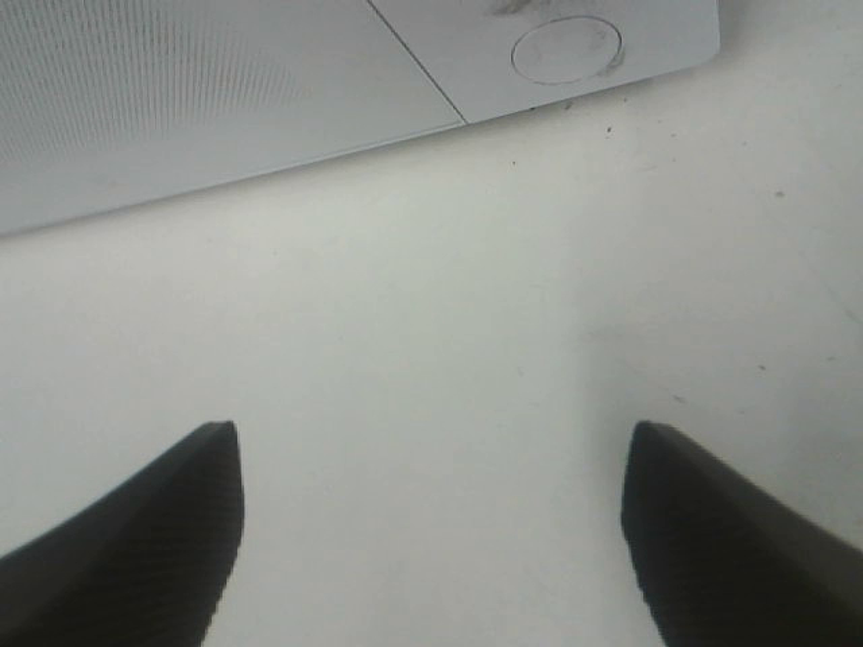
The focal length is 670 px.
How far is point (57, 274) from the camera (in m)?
0.368
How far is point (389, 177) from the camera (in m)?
0.304
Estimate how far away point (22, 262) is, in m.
0.381
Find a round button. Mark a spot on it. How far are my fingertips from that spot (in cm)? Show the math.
Where the fingertips would meet: at (432, 472), depth ~ 12.0 cm
Round button: at (567, 50), depth ~ 22.9 cm
Ahead = object depth - fingertip depth = 22.9 - 12.0 = 10.9 cm
Right of the fingertips ~ 4.6 cm
Down from the fingertips ~ -11.5 cm
Total distance = sqrt(ahead**2 + right**2 + down**2) = sqrt(10.9**2 + 4.6**2 + (-11.5)**2) = 16.5 cm
